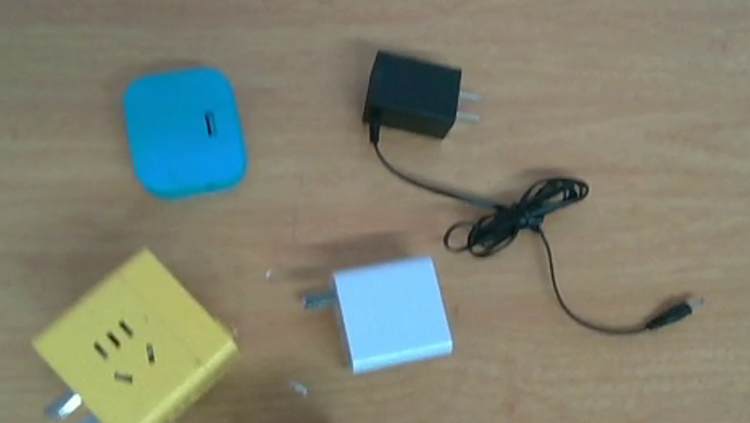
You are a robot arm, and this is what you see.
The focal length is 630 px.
Which side of the frame should the arm head for if it wants to avoid the cyan plug: right or left? right
If the cyan plug were dragged vertically to the bottom of the photo, would the bottom-left quarter contain it? yes
